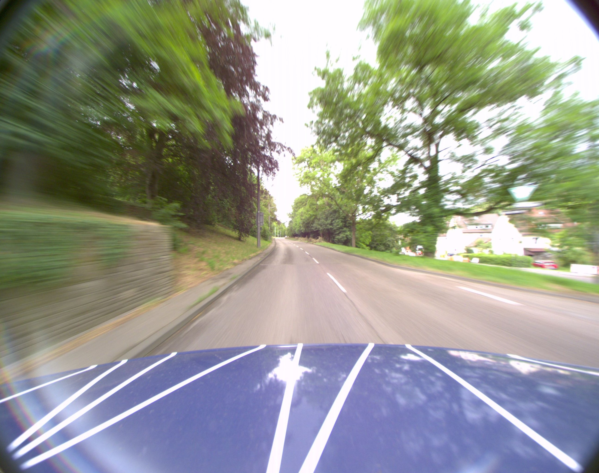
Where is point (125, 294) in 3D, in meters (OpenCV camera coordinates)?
(-3.42, 1.08, 4.11)

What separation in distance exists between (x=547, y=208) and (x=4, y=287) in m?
15.2

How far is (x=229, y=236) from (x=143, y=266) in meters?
19.8

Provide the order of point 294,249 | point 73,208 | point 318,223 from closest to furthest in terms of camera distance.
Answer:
point 73,208
point 294,249
point 318,223

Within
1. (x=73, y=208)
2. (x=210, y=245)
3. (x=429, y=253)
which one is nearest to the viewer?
(x=73, y=208)

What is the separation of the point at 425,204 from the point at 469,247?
50068 mm

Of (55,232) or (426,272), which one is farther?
(426,272)

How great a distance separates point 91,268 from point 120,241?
694 mm

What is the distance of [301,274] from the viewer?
365 inches

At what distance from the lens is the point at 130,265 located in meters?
4.28

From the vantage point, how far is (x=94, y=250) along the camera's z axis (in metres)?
3.54

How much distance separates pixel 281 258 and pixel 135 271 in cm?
1155

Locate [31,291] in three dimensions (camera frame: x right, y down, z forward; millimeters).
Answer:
(-3367, 656, 2634)

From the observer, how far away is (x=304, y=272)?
9.63m

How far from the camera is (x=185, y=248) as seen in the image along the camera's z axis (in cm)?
1012

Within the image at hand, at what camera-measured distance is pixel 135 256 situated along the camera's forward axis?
446cm

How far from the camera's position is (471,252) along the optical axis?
4667 centimetres

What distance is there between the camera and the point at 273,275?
30.3 ft

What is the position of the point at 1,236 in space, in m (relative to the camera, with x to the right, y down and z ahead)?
(-3.46, -0.03, 2.43)

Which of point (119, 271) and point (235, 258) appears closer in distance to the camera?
point (119, 271)

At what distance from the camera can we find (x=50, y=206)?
4449 mm

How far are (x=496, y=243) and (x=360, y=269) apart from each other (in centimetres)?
5530

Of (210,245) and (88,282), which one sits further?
(210,245)
